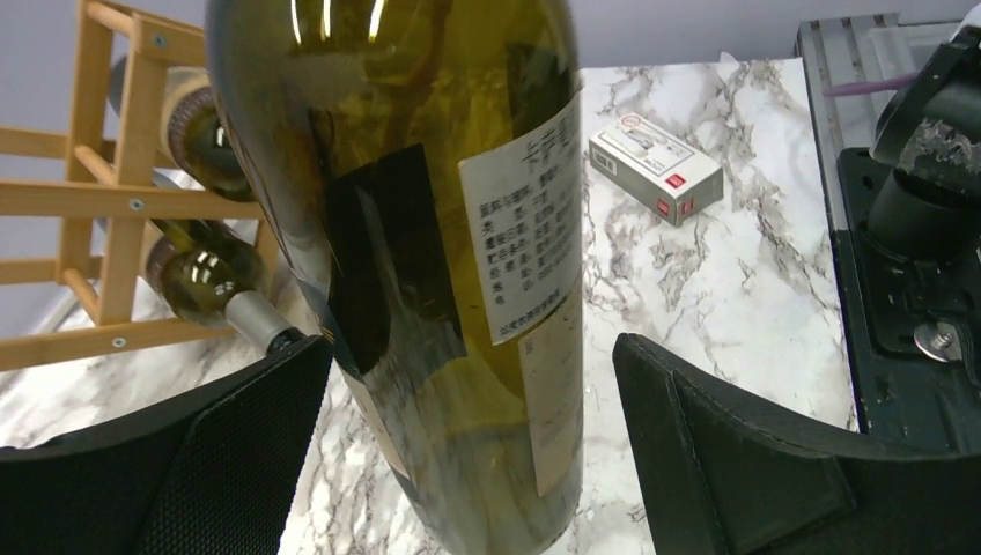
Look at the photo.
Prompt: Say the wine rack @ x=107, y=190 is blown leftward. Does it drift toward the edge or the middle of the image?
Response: The edge

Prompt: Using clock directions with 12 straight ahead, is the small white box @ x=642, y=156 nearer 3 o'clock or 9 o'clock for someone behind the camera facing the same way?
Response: 3 o'clock

